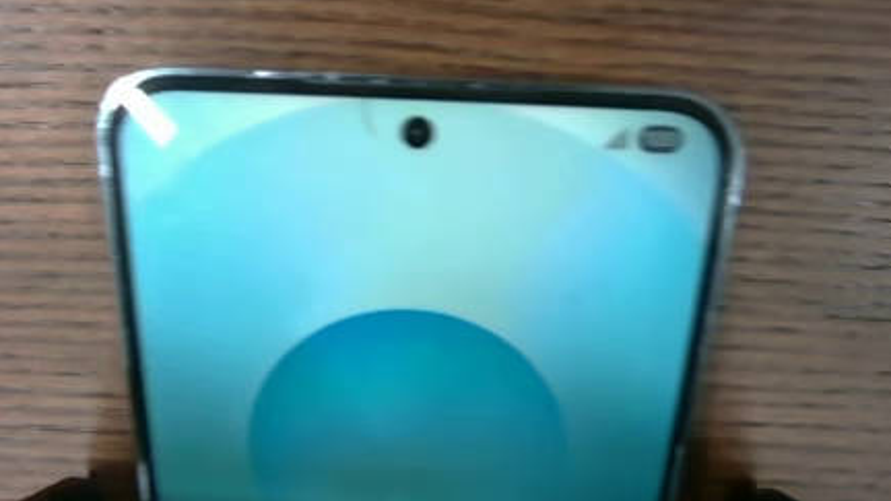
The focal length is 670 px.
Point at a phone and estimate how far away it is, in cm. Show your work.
Location: (419, 250)
Edge pixels: (128, 360), (698, 360)
Size in the image = 698 − 128 = 570 px
Real size ≈ 7.8 cm
Distance from the camera = focal length × real size / size in the image = 670 × 7.8 / 570 = 9.2 cm
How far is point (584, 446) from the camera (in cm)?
9.4
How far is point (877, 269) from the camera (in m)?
0.09
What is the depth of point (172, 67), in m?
0.08
